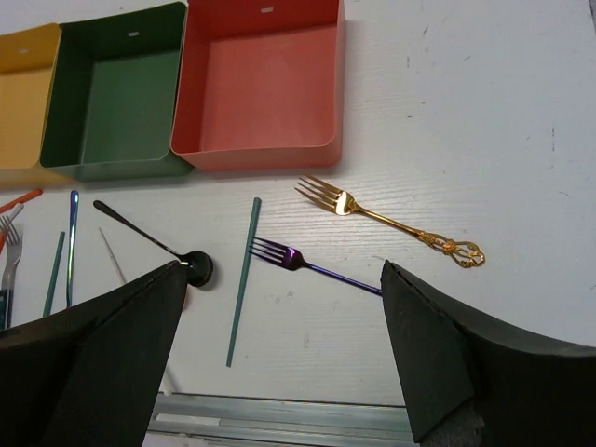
depth to the spot at 344,236: 39.3 centimeters
sensor-to-spot at 248,267 distance: 41.2 centimeters
d(the spot at 63,140, the spot at 248,267): 30.4 centimeters
the spot at 63,140 depth (from camera): 47.3 centimeters
the spot at 192,316 range from camera: 41.7 centimeters
camera depth of the spot at 545,345: 6.7 centimeters
range to the spot at 232,314: 40.6 centimeters
